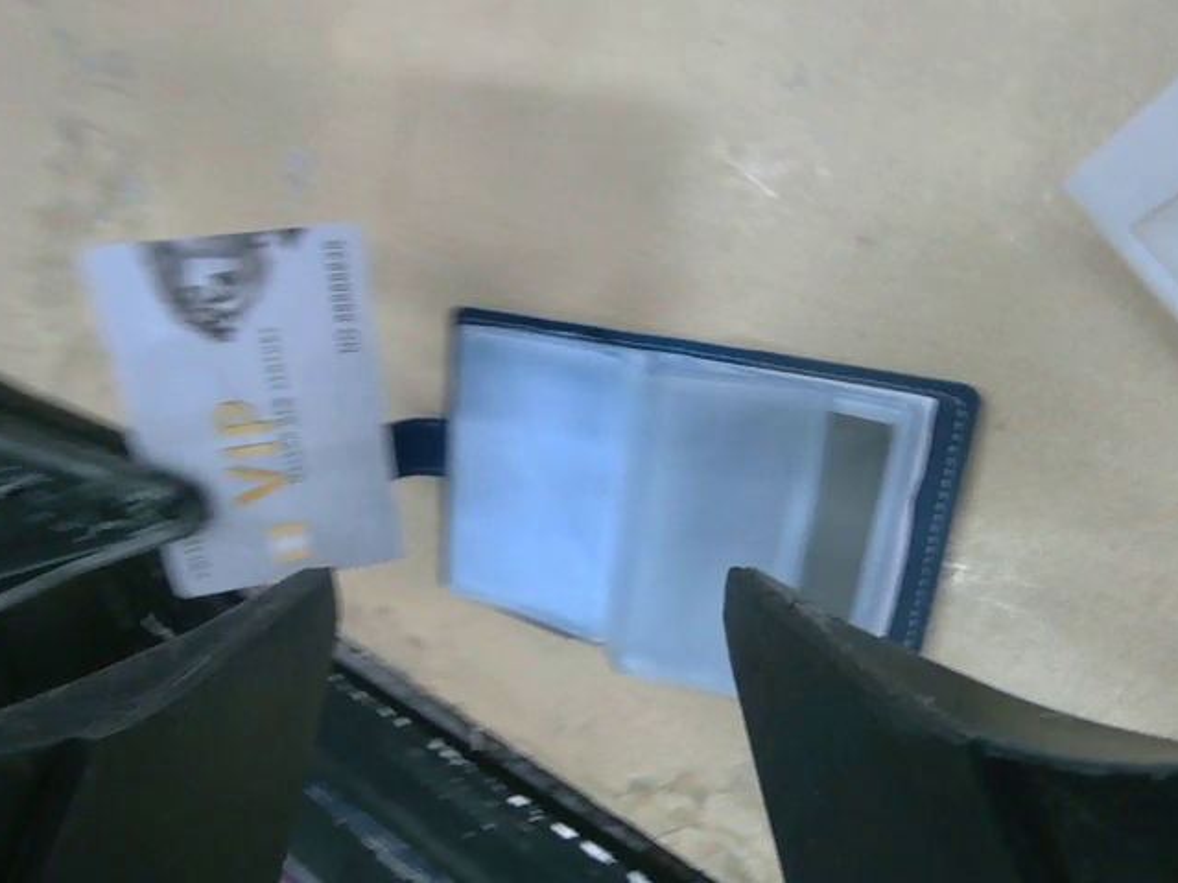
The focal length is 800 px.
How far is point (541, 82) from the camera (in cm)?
24.1
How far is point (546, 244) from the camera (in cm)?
25.1
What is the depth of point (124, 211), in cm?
36.7
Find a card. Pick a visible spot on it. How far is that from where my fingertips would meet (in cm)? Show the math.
Where the fingertips would meet: at (528, 593), depth ≈ 14.8 cm
Card: at (233, 312), depth ≈ 16.5 cm
Forward = object depth - fingertip depth = 16.5 - 14.8 = 1.7 cm
Right of the fingertips ≈ -6.1 cm
Down from the fingertips ≈ -5.5 cm
Straight-line distance = √(forward² + right² + down²) = √(1.7² + (-6.1)² + (-5.5)²) = 8.4 cm
